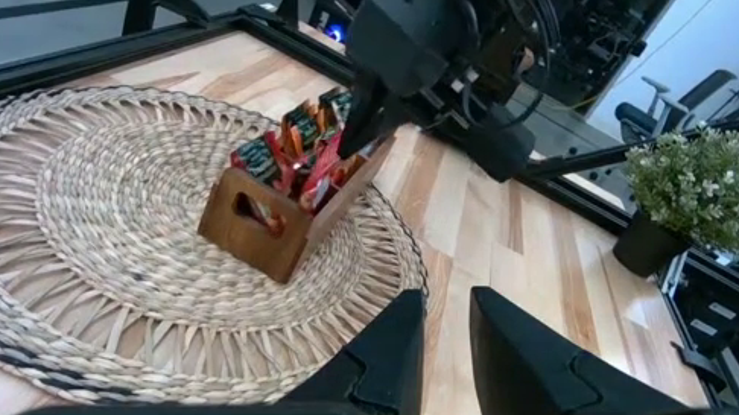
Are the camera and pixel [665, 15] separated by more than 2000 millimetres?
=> yes
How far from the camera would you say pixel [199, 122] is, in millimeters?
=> 506 millimetres
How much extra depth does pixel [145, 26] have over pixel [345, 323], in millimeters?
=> 291 millimetres
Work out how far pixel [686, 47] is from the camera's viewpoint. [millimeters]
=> 3646 millimetres
